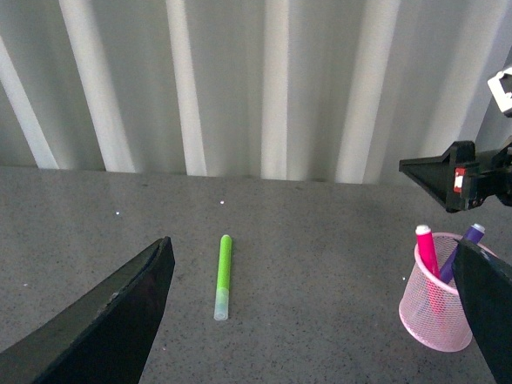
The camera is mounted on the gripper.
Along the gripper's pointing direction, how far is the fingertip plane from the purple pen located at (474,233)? About 198 mm along the axis.
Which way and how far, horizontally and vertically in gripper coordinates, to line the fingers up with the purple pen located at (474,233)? To center the purple pen located at (474,233) on the tool axis, the gripper moves 191 mm to the right and 153 mm down.
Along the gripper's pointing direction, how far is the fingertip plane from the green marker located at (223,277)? About 245 mm along the axis.
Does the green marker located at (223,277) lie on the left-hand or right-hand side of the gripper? The answer is left.
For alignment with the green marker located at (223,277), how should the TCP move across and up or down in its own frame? Shift 79 mm to the left and 260 mm down.
